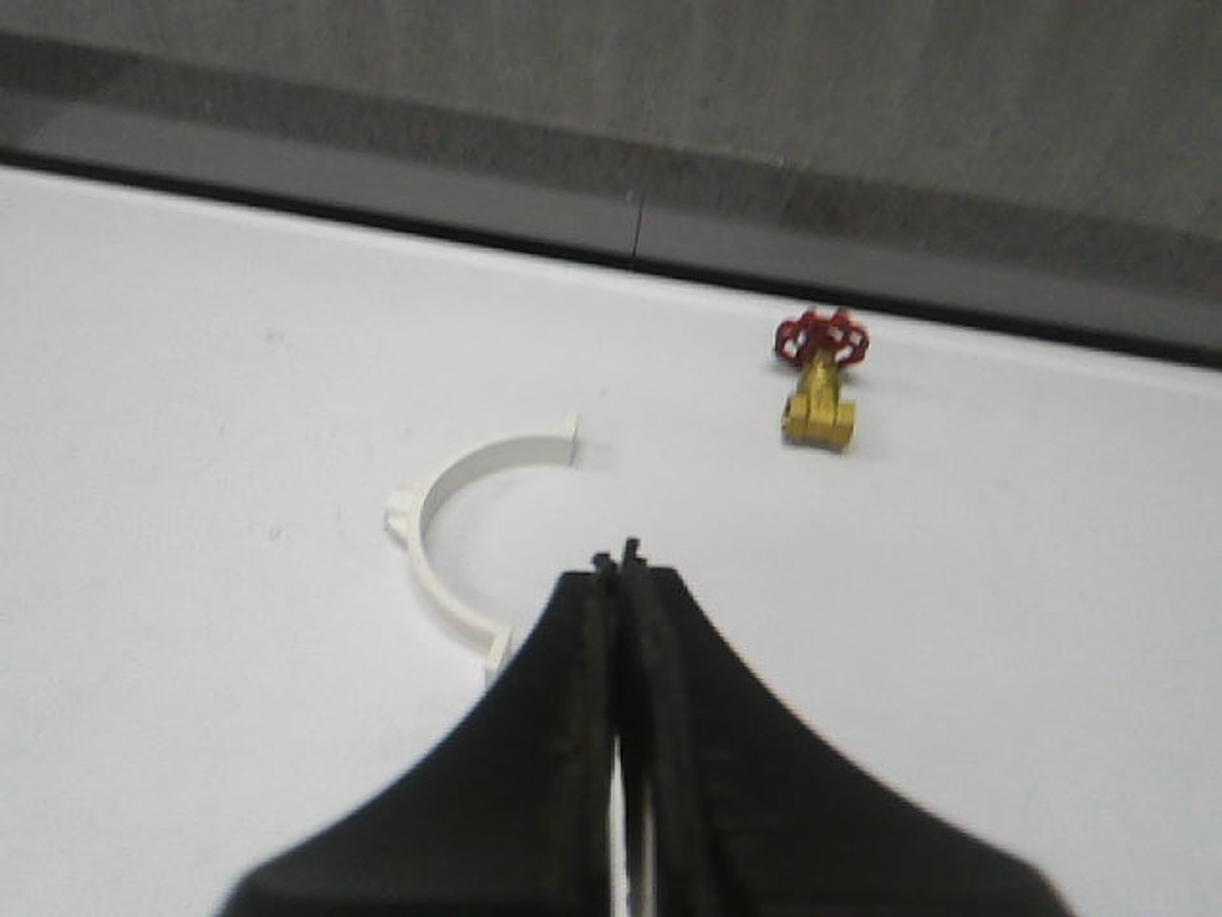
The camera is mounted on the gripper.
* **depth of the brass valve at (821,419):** 48.6 cm
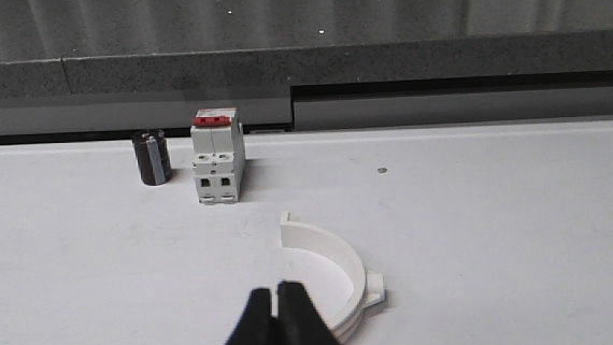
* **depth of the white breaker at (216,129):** 44.7 cm
